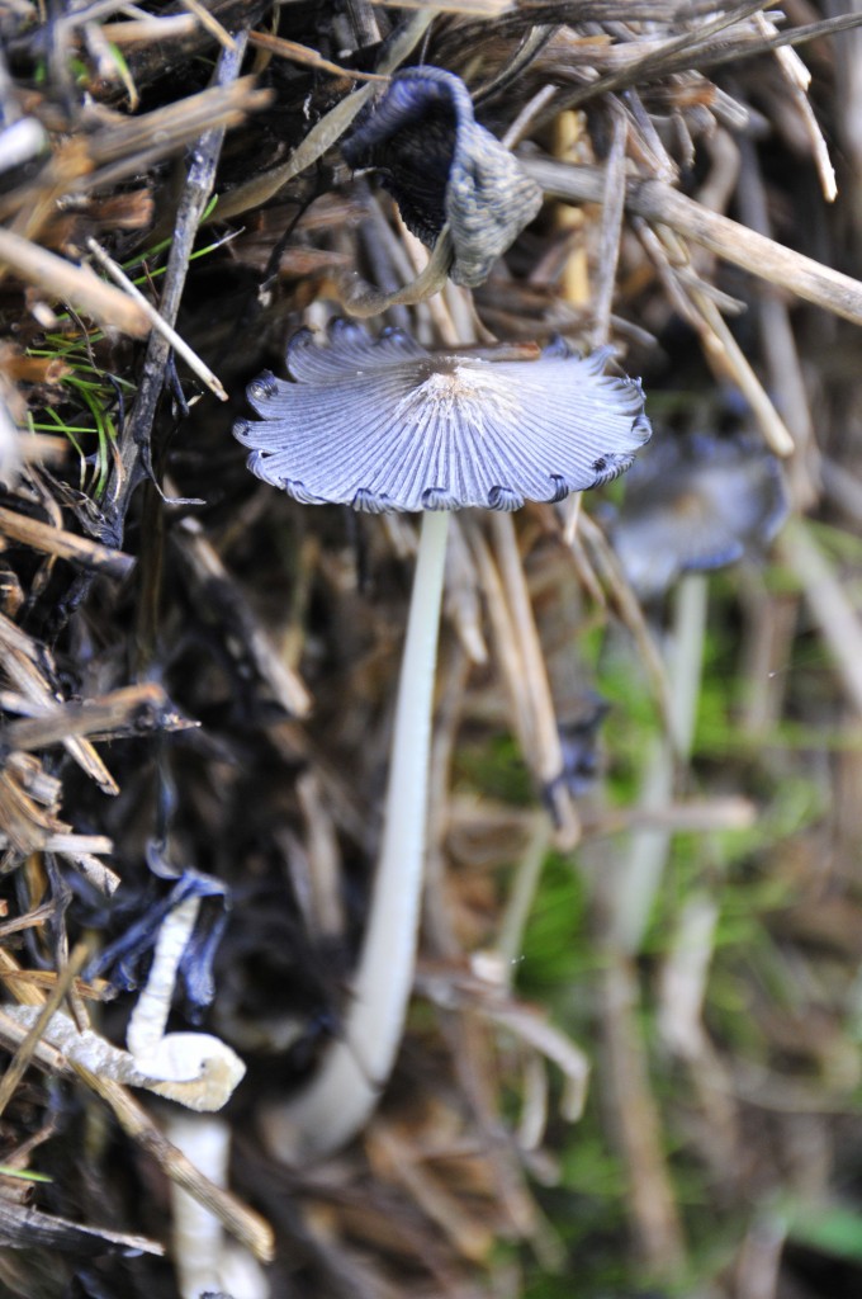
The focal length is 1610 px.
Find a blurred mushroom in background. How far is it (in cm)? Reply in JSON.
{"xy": [697, 509], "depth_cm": 22.7}
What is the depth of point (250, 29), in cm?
14.3
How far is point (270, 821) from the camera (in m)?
0.189
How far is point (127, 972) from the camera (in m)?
0.153
